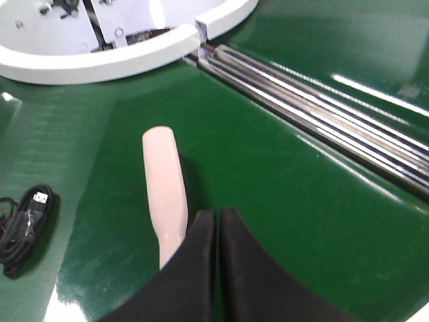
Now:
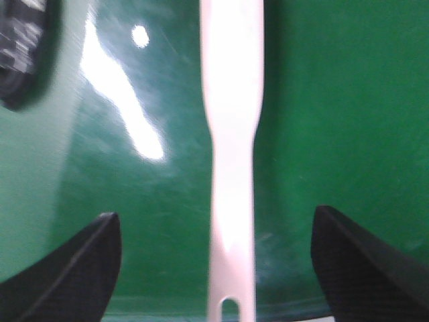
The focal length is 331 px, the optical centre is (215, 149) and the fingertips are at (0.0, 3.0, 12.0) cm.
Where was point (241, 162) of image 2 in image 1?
[177, 243]
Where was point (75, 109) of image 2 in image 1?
[60, 266]
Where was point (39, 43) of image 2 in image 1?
[39, 220]
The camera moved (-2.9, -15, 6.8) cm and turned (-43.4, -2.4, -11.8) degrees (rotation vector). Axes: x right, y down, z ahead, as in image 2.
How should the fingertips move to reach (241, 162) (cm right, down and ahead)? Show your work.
In image 1: (177, 243)
Lens distortion: small
With the camera's turn undone = (177, 243) rotated by (43.4, 2.4, 11.8) degrees = (197, -31)
Disparity in y = -31 - 162 = -193 px
Pixels from centre = -31 - 149 = -180 px
Depth = (focal length * move down - pixels from centre * move ahead) / disparity = (331 * (-15) - (-180) * 6.8) / (-193) = (-4965 - (-1224)) / (-193) = -3741 / (-193) = 19.4 cm
Right of the camera = (x - centre x) * depth / focal length = (241 - 215) * 19.4 / 331 = 1.5 cm
Down from the camera = (y - centre y) * depth / focal length = (162 - 149) * 19.4 / 331 = 0.8 cm
From the fingertips = (right, down, depth) - fingertips = (1.5, 0.8, 19.4) - (0.0, 3.0, 12.0) = (1.5, -2.2, 7.4) cm
Between the fingers? no
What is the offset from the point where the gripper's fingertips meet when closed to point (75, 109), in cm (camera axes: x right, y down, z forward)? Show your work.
In image 1: (60, 266)
Lens distortion: small
With the camera's turn undone = (60, 266) rotated by (43.4, 2.4, 11.8) degrees = (74, -32)
Disparity in y = -32 - 109 = -141 px
Pixels from centre = -32 - 149 = -181 px
Depth = (focal length * move down - pixels from centre * move ahead) / disparity = (331 * (-15) - (-181) * 6.8) / (-141) = (-4965 - (-1230.8)) / (-141) = -3734.2 / (-141) = 26.5 cm
Right of the camera = (x - centre x) * depth / focal length = (75 - 215) * 26.5 / 331 = -11.2 cm
Down from the camera = (y - centre y) * depth / focal length = (109 - 149) * 26.5 / 331 = -3.2 cm
From the fingertips = (right, down, depth) - fingertips = (-11.2, -3.2, 26.5) - (0.0, 3.0, 12.0) = (-11.2, -6.2, 14.5) cm
Between the fingers? no
